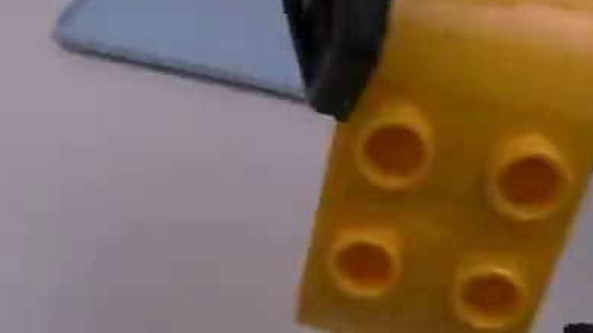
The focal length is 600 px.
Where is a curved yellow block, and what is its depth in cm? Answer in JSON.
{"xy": [445, 212], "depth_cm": 7.1}
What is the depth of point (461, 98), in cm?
6.7
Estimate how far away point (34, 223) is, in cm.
34.9
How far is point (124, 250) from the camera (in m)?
0.345
